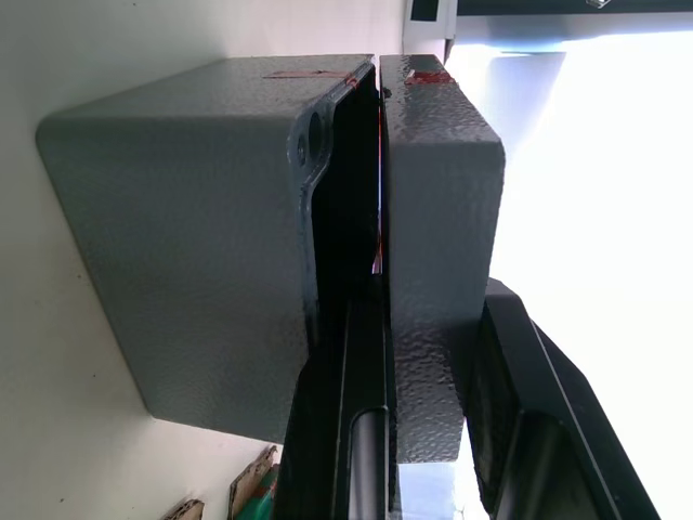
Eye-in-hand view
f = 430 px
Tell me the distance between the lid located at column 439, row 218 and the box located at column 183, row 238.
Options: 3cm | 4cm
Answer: 4cm
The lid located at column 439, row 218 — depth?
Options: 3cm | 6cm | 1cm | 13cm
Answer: 6cm
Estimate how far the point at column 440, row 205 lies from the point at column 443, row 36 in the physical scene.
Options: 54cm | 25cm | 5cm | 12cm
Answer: 54cm
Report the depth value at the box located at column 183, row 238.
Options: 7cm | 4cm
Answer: 7cm
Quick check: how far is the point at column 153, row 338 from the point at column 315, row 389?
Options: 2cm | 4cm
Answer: 4cm
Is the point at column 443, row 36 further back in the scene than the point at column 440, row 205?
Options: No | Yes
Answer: Yes
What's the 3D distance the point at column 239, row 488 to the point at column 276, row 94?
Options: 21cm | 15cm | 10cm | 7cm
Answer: 15cm
